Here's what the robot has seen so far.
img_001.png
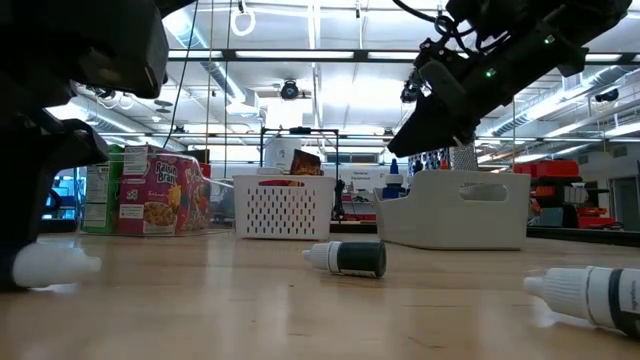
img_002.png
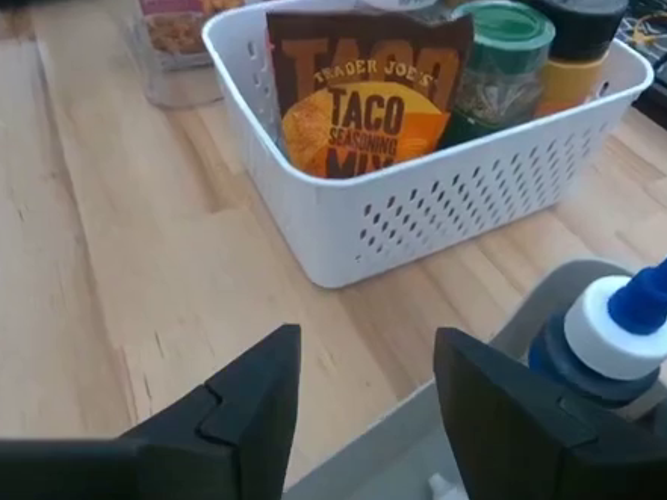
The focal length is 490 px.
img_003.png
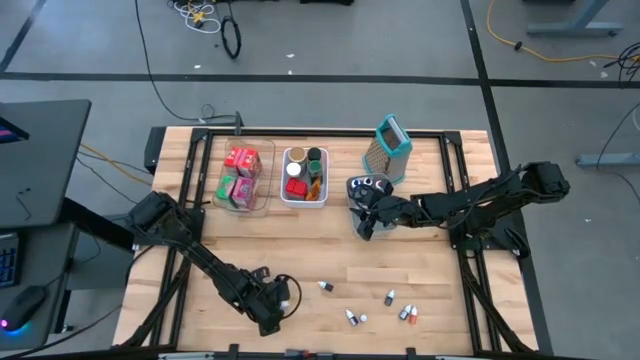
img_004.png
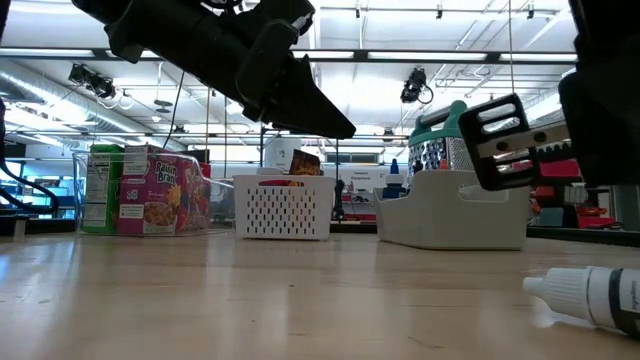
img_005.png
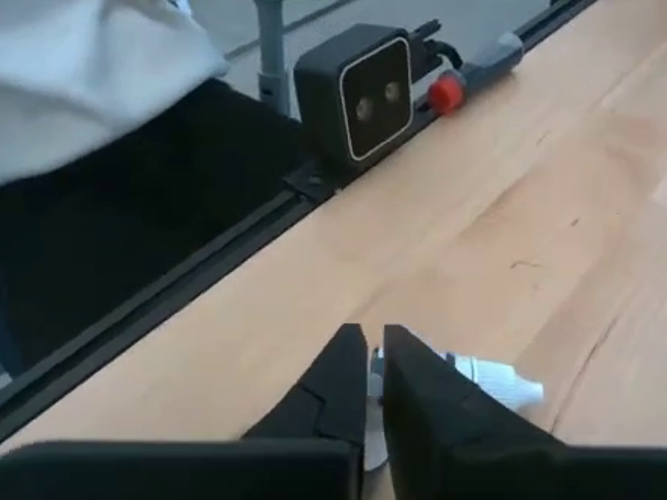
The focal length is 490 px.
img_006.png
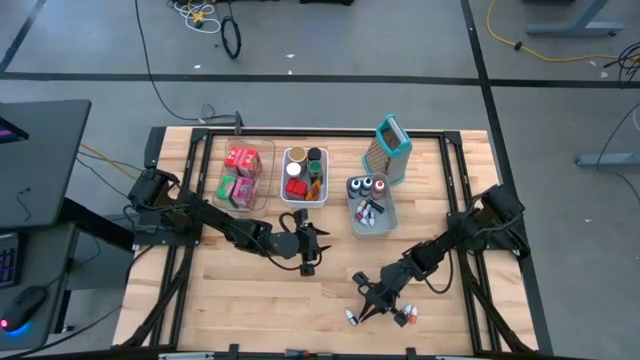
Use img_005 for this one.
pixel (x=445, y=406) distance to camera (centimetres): 7
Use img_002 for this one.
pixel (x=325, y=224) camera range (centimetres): 21
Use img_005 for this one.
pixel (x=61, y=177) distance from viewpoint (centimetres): 62
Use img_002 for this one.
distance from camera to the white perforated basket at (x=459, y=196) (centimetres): 23
